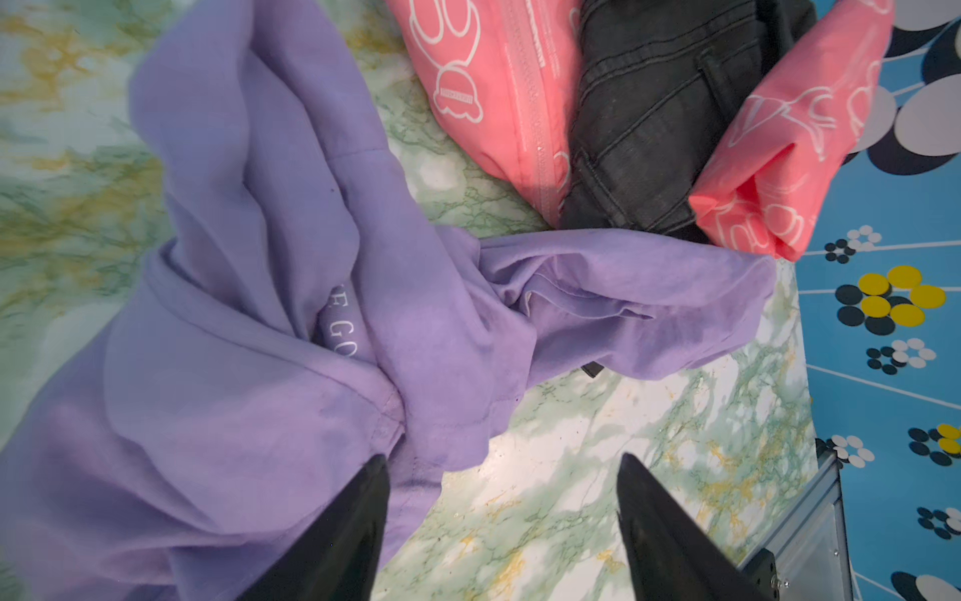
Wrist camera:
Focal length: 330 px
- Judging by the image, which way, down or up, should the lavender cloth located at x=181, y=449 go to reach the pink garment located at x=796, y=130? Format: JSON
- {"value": "up"}
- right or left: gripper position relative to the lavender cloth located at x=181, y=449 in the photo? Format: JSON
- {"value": "right"}
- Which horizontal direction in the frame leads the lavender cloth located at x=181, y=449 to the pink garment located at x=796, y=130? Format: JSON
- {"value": "right"}
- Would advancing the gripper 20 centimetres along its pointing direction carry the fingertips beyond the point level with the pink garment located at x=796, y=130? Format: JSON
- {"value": true}
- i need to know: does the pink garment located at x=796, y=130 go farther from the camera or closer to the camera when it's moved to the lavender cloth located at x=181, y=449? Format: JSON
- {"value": "closer"}
